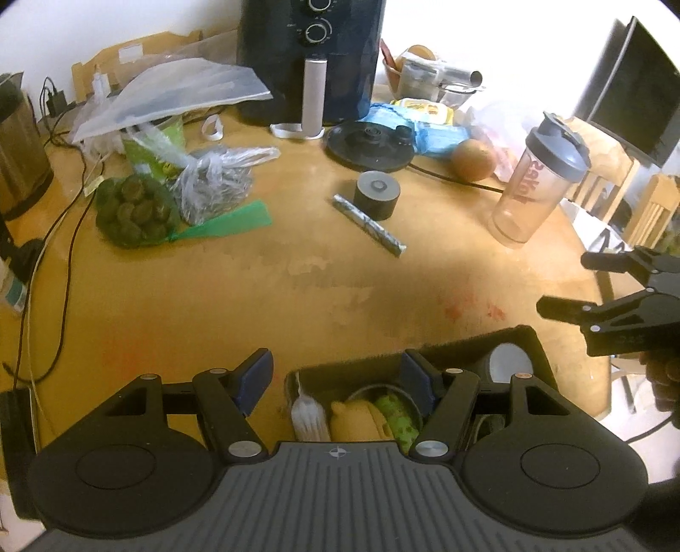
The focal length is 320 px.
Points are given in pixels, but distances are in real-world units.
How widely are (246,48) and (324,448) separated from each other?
51.4 centimetres

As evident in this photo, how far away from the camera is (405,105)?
52.4 centimetres

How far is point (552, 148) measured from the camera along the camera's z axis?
0.897ft

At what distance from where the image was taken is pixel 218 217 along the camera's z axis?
0.348 metres

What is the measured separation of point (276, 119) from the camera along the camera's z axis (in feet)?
1.498

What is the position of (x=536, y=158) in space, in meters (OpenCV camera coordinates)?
(0.223, -0.148, 0.296)

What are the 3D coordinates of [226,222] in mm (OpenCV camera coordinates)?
(-137, -74, 346)

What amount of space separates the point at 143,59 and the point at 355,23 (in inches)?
20.05

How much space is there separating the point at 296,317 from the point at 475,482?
0.261m

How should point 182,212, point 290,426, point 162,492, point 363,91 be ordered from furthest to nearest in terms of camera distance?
point 363,91
point 182,212
point 290,426
point 162,492

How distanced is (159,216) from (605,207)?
1.023 m

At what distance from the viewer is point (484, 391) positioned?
88 millimetres

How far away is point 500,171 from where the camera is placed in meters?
0.476

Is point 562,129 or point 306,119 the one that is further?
point 306,119

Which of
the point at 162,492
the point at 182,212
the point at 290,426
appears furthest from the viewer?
the point at 182,212

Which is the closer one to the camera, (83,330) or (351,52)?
(83,330)

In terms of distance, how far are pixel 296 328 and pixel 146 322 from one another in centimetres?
15.1

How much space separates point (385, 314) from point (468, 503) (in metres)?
0.277

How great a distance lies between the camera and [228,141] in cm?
44.0

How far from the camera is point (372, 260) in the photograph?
0.356m

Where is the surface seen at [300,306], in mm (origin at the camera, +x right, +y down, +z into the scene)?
(-43, 20, 306)

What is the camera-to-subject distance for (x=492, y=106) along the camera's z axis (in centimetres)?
44.5

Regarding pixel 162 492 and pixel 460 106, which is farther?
pixel 460 106
